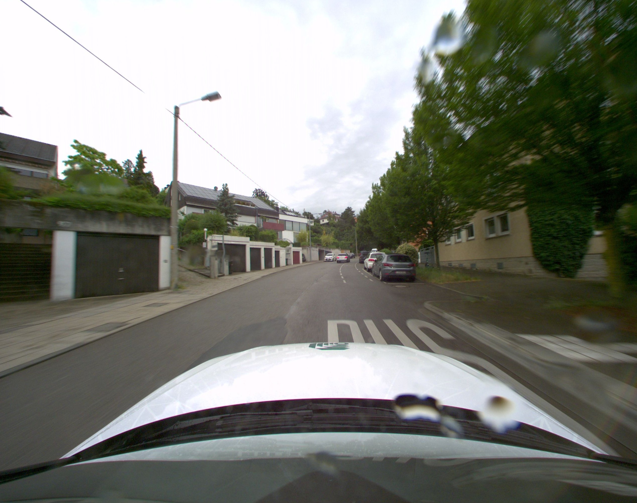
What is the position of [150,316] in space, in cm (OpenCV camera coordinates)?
(-402, 154, 595)

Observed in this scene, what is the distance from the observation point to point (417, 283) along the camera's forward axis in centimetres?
1136

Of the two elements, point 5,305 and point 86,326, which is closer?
point 86,326

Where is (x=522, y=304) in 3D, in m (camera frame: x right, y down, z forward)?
(5.24, 1.35, 6.10)

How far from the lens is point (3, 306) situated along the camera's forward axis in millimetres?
8093

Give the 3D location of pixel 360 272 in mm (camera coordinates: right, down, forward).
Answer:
(3124, 1537, 17775)

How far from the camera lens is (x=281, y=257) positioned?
3171 cm

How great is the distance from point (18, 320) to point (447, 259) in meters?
22.0

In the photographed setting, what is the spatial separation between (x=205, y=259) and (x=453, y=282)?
1512 cm

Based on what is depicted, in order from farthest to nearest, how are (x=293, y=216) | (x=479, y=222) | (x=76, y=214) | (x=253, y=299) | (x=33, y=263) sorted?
(x=293, y=216)
(x=479, y=222)
(x=33, y=263)
(x=76, y=214)
(x=253, y=299)

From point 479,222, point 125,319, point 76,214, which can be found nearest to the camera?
point 125,319

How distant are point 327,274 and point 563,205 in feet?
41.0

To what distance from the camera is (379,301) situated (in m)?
7.30

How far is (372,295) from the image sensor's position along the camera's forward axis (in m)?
8.47

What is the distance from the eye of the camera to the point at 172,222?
10.5m

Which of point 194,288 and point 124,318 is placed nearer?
point 124,318

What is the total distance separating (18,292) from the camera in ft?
30.1

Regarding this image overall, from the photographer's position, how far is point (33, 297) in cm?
913

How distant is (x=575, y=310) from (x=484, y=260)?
10.3 m

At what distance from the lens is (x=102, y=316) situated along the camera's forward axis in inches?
238

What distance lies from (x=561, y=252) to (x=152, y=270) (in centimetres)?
1768

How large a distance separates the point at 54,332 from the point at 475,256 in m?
18.5

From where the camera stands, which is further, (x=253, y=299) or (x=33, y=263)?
(x=33, y=263)
